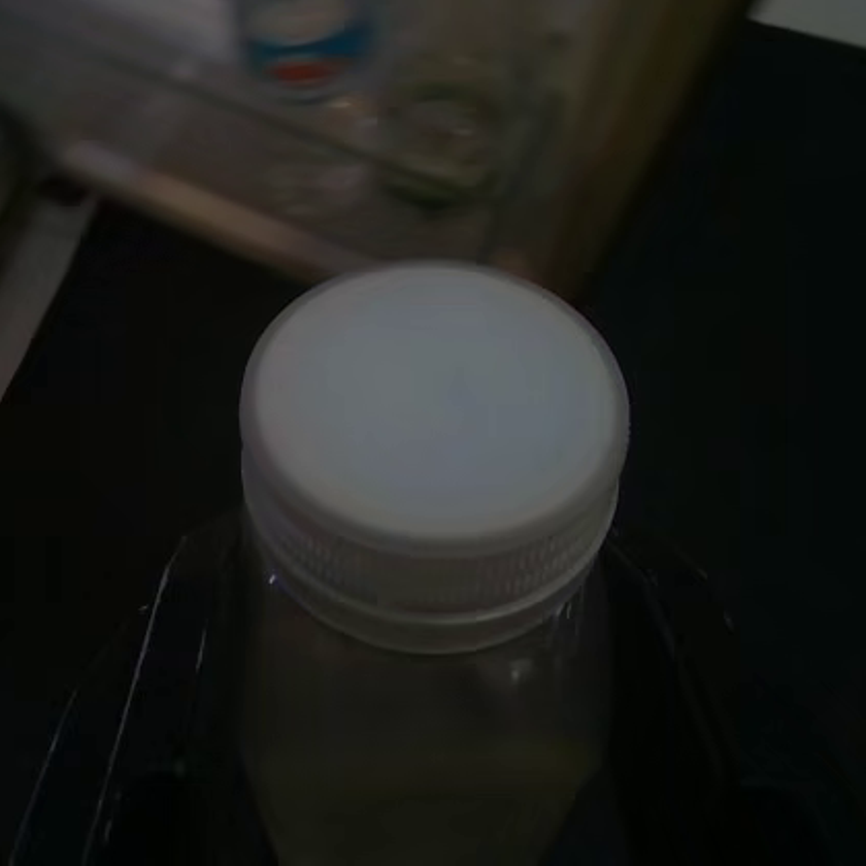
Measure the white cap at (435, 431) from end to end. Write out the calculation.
Real size ≈ 3.9 cm
Edges: (435, 264), (435, 650)
Size in the image = 650 - 264 = 386 px
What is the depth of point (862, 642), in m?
0.39
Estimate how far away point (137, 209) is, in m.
0.44
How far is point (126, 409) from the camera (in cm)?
42.5
